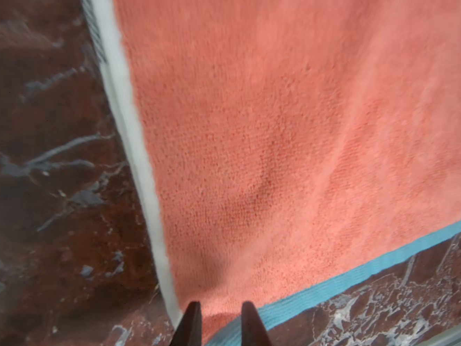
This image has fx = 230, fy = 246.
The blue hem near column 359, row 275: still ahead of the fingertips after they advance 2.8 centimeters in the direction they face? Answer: yes
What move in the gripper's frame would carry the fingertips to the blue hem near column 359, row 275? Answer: You'd move 9.0 centimeters right, 3.0 centimeters down and 4.8 centimeters forward.
